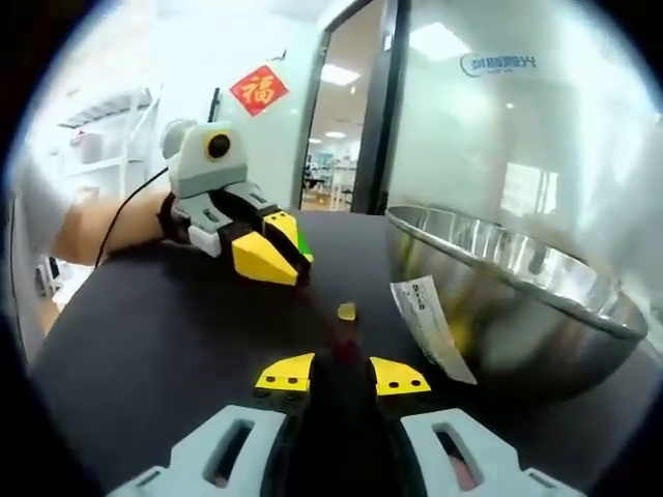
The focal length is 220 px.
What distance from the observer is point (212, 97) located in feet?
3.593

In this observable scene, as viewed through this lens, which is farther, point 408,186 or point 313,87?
point 313,87

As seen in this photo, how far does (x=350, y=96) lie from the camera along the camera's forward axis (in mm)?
1530

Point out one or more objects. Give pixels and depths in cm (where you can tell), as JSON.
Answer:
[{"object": "green candy", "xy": [303, 243], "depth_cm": 15.8}, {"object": "steel bowl", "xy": [518, 300]}, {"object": "open doorway", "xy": [342, 135]}]

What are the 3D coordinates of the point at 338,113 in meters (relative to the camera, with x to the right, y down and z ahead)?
(-0.026, -1.200, 1.588)

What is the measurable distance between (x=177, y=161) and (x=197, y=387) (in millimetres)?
176

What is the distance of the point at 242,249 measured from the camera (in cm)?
12.9

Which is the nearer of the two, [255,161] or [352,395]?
[352,395]

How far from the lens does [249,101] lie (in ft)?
4.006

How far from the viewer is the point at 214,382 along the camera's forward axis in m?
0.087

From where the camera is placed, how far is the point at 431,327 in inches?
3.07

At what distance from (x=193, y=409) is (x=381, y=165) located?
82.9 cm

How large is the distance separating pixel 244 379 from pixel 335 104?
6.417 feet

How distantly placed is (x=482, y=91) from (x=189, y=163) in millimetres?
665

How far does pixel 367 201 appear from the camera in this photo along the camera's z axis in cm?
80.4

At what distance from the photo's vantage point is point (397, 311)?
18.8 cm

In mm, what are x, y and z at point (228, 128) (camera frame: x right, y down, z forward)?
(-102, -113, 155)

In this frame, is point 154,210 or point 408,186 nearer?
point 154,210
